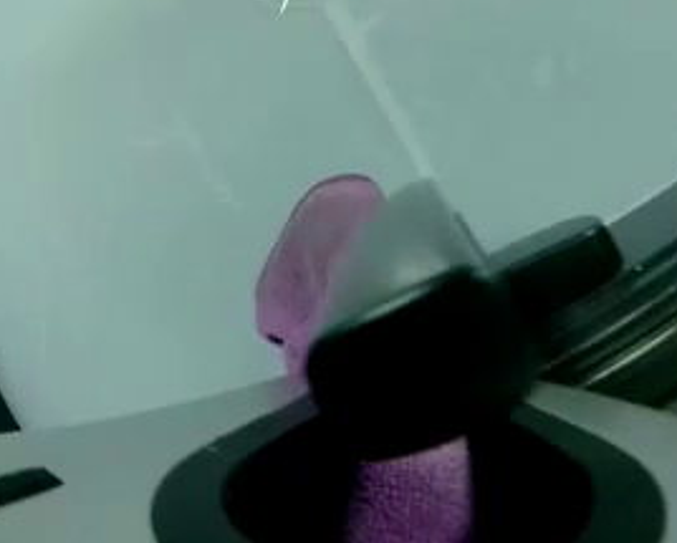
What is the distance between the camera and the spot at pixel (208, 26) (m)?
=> 0.184
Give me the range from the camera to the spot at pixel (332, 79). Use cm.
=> 17.5
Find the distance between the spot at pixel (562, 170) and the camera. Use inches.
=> 6.2
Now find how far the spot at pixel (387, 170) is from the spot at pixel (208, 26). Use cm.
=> 13.0
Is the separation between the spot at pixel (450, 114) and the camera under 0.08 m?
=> no
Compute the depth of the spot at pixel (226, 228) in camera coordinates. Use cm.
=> 20.8
